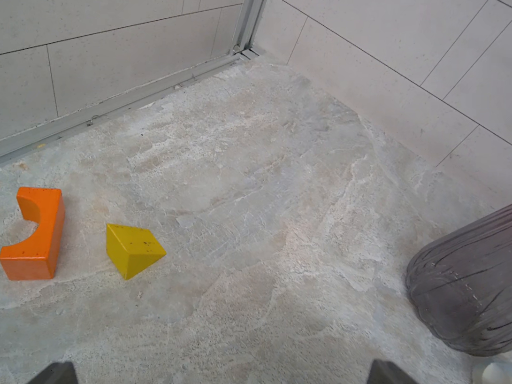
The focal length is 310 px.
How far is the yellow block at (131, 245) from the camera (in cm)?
24.2
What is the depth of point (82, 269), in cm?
24.4
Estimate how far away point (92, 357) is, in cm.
21.2
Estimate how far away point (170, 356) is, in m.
0.225
